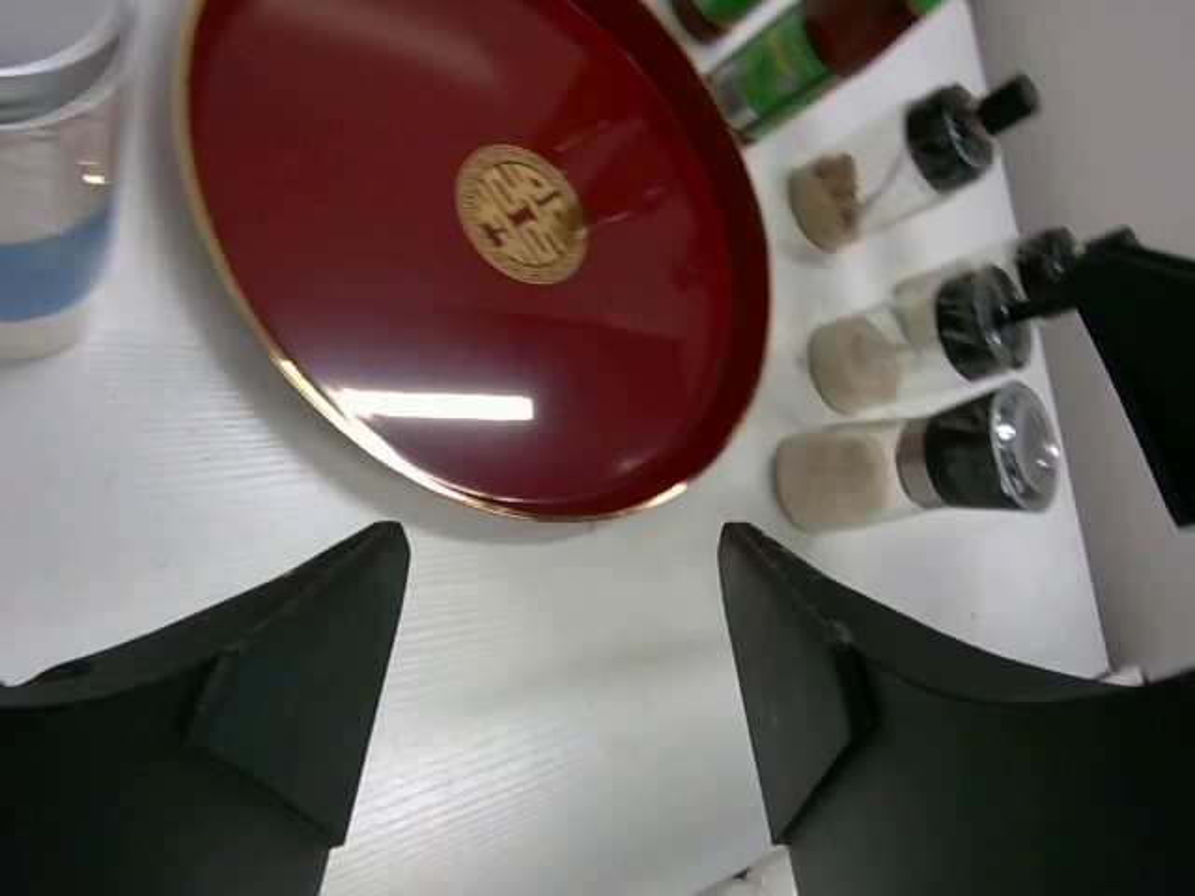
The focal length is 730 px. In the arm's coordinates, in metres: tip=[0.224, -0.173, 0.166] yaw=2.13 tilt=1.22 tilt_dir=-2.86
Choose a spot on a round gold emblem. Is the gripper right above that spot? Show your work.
Round gold emblem: at (520, 210)
Spot straight below the gripper: (328, 586)
Gap right in the image: about 0.073 m
Gap up in the image: about 0.181 m
Image right, in the arm's axes = (cos(yaw), sin(yaw)) = (cos(2.13), sin(2.13)) = (-0.531, 0.848)
Image up, in the arm's axes = (-sin(yaw), cos(yaw)) = (-0.848, -0.531)
Move = gap right * image right + gap up * image up = 0.073 * (-0.531, 0.848) + 0.181 * (-0.848, -0.531) = (-0.192, -0.034) m
Target = tip + move = (0.224, -0.173) + (-0.192, -0.034) = (0.032, -0.207) m
Distance to move = sqrt((-0.192)^2 + (-0.034)^2) = 0.195 m
Lined up (within 0.02 m)? 0.195 >= 0.02, so no
